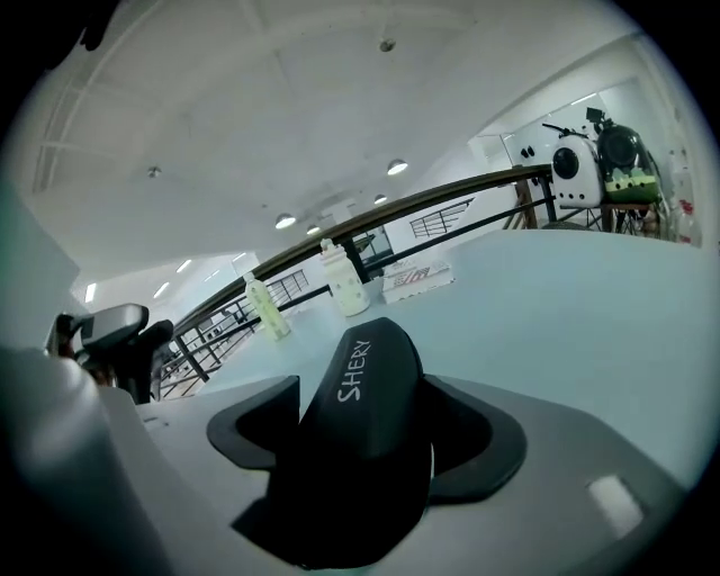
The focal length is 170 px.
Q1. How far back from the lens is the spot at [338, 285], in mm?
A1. Approximately 398 mm.

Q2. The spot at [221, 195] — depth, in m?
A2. About 2.541 m.

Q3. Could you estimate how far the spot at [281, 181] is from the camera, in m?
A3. It's about 3.382 m away.

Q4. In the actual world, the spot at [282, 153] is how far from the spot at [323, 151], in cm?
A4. They're about 96.6 cm apart.

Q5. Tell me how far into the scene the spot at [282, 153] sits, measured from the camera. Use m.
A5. The spot at [282, 153] sits about 2.659 m away.

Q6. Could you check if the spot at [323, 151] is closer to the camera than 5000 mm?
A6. Yes.

